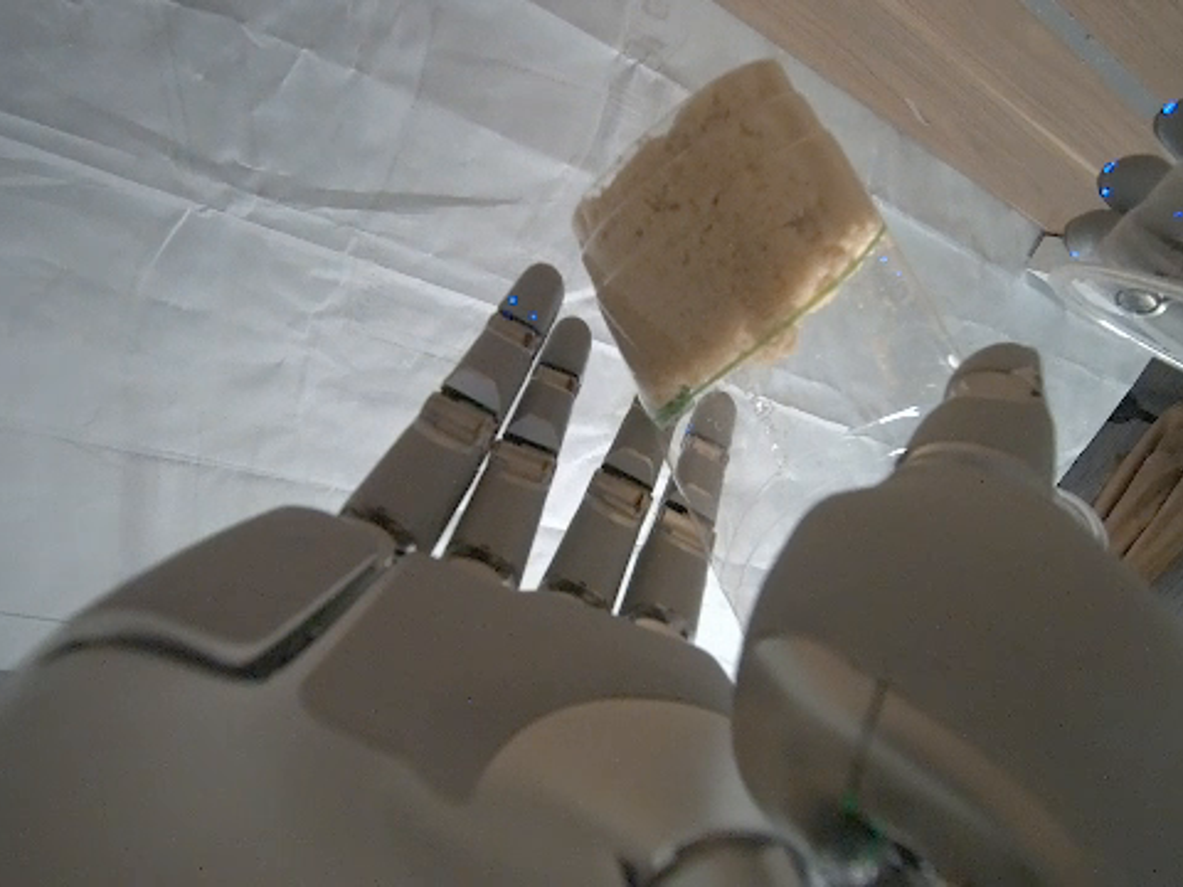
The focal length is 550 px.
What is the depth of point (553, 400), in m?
0.135
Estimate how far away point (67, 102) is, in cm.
43.9
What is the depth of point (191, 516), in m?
0.605
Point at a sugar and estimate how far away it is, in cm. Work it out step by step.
Position in the image: (728, 225)
Edge pixels: (642, 144), (784, 333)
Size in the image = √((784 − 642)² + (333 − 144)²) = 236 px
Actual size ≈ 4.7 cm
Distance from the camera = focal length × actual size ÷ size in the image = 550 × 4.7 ÷ 236 = 11.0 cm
